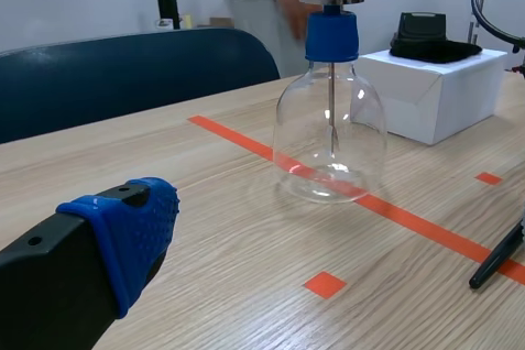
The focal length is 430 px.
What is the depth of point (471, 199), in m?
0.362
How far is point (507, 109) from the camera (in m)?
0.567
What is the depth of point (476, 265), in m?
0.285
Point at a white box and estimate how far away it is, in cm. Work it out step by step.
Location: (433, 101)
Opposite edges: (430, 62), (431, 143)
Apparent size = √((431 − 430)² + (143 − 62)²) = 81 px
Physical size ≈ 8.1 cm
Distance = focal length × physical size / apparent size = 430 × 8.1 / 81 = 43.0 cm
